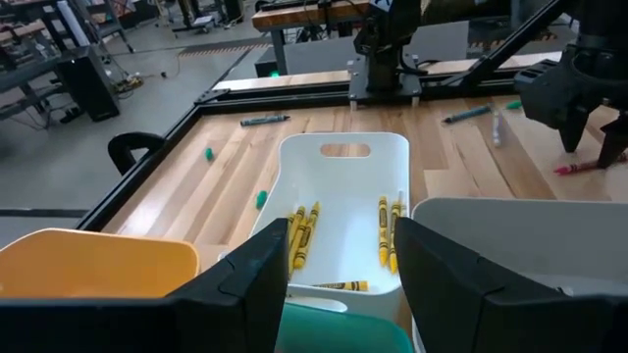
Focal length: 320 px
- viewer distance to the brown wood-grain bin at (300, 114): No brown wood-grain bin visible.
